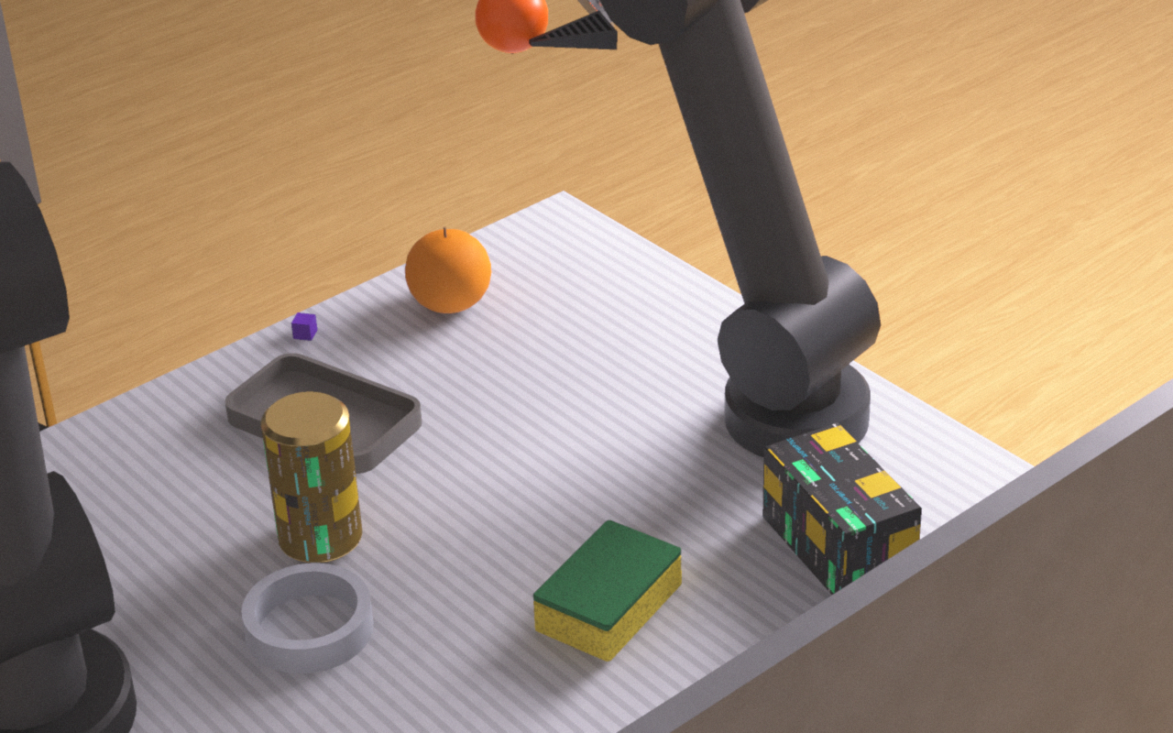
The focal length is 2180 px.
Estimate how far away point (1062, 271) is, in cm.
329.0
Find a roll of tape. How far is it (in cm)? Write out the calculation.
Pixel: (313, 649)
Edges: (244, 626), (371, 610)
Apparent size = √((371 − 244)² + (626 − 610)²) = 128 px
Physical size ≈ 9.3 cm
Depth = focal length × physical size / apparent size = 2180 × 9.3 / 128 = 158.4 cm
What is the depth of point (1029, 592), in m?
1.42
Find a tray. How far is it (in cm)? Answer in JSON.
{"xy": [363, 398], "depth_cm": 185.2}
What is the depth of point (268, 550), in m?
1.70
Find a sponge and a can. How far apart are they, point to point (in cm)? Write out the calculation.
Sponge: at (608, 590), depth ≈ 159.1 cm
Can: at (312, 476), depth ≈ 162.9 cm
Gap in the image plane ≈ 23.6 cm
Depth gap = 162.9 − 159.1 = 3.8 cm
Straight-line distance = √(gap in the image plane² + depth gap²) = √(23.6² + 3.8²) = 23.9 cm
